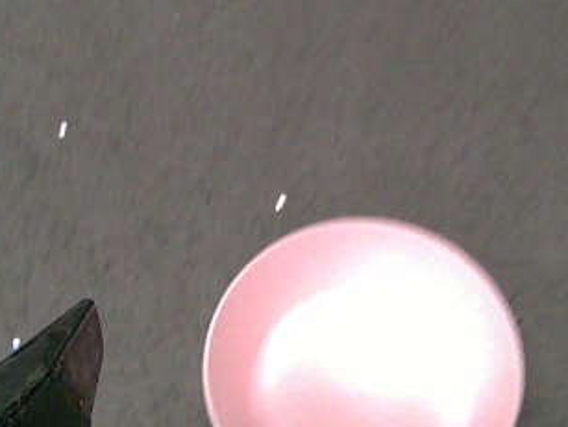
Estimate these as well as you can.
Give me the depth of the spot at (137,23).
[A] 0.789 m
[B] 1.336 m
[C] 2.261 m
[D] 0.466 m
[D]
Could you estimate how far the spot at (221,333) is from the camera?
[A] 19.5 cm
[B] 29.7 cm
[B]
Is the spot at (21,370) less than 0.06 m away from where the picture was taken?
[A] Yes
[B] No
[B]
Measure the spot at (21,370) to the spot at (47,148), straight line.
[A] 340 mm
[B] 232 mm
[A]
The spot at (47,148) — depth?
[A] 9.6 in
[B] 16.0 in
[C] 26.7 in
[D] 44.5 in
[B]
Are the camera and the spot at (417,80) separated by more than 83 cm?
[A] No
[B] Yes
[A]
